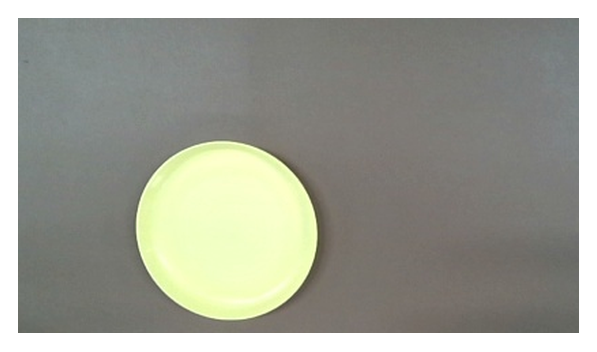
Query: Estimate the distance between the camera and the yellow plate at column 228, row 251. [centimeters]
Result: approximately 55.4 centimetres
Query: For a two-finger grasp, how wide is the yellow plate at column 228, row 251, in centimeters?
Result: approximately 18.6 centimetres
